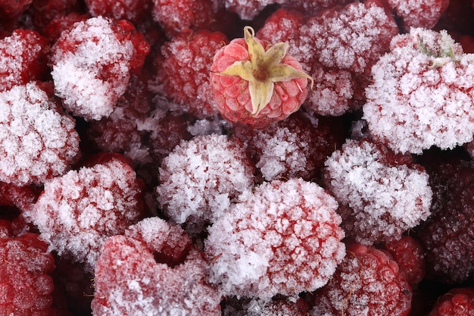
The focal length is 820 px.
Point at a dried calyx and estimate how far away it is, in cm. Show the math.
Pixel: (263, 70)
Endpoints: (250, 26), (269, 101)
Span in pixels = sqrt((269 - 250)^2 + (101 - 26)^2) = 77 px
Actual span ≈ 1.4 cm
Depth = focal length * actual span / span in pixels = 820 * 1.4 / 77 = 14.9 cm
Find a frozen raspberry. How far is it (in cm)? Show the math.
Pixel: (275, 242)
Endpoints: (212, 269), (338, 216)
Span in pixels = sqrt((338 - 212)^2 + (269 - 216)^2) = 137 px
Actual span ≈ 2.4 cm
Depth = focal length * actual span / span in pixels = 820 * 2.4 / 137 = 14.4 cm
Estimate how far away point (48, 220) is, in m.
0.15
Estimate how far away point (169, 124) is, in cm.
16.6
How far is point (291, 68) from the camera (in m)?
0.15
